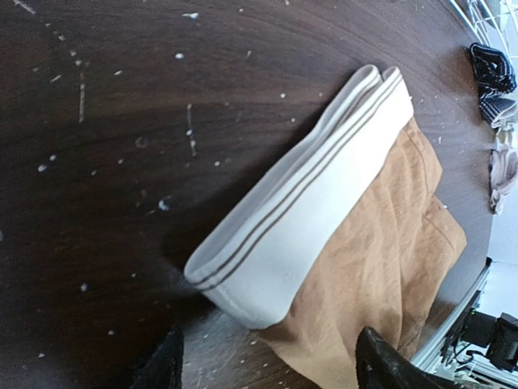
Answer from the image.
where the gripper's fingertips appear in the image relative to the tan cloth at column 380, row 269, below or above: Below.
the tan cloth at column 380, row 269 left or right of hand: Right.
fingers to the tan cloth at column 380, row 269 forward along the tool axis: 0.054 m.
